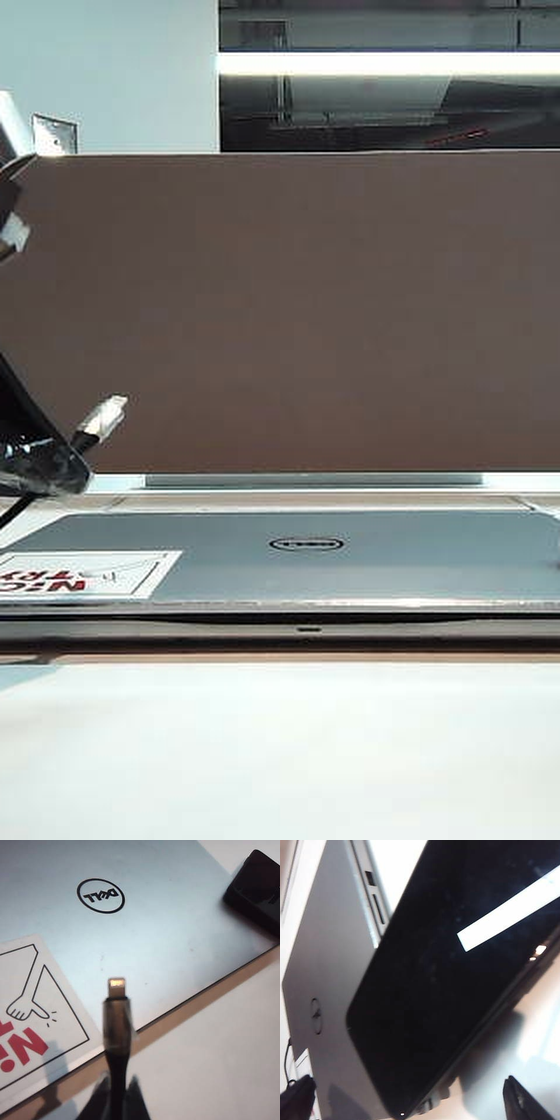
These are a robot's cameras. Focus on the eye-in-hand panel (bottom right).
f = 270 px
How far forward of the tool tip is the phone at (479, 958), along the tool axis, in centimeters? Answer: 2.8 cm
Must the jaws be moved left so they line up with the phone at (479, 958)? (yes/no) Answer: no
